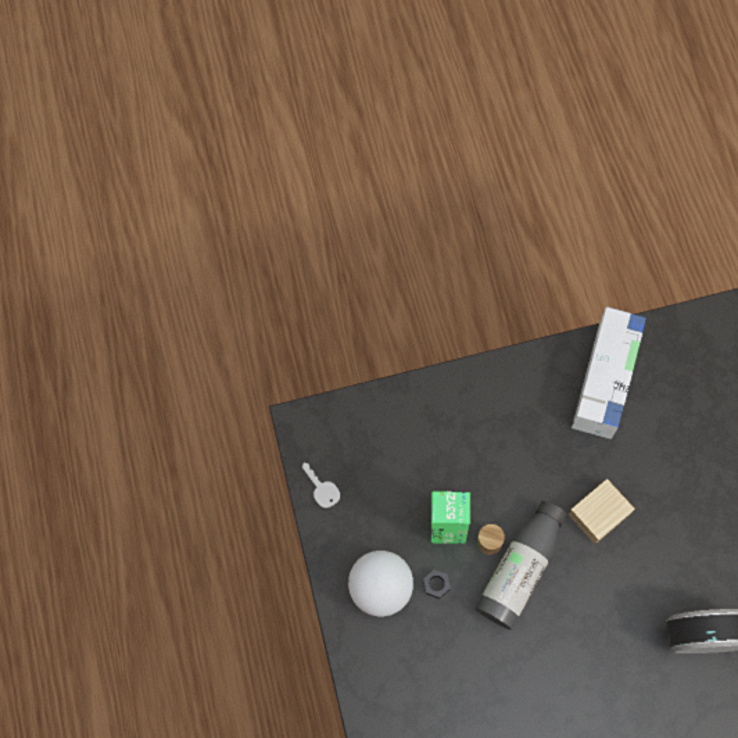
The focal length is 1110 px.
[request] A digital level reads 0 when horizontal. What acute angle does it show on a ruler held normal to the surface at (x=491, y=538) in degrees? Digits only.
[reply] 89
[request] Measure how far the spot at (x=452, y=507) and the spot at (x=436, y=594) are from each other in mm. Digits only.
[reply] 122
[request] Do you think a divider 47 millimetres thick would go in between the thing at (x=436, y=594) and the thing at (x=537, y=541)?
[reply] No.
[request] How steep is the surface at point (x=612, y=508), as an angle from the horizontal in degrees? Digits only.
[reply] 0
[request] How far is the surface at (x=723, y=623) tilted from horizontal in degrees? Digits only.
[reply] 1
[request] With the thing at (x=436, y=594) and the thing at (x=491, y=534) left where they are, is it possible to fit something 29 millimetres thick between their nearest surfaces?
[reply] Yes.
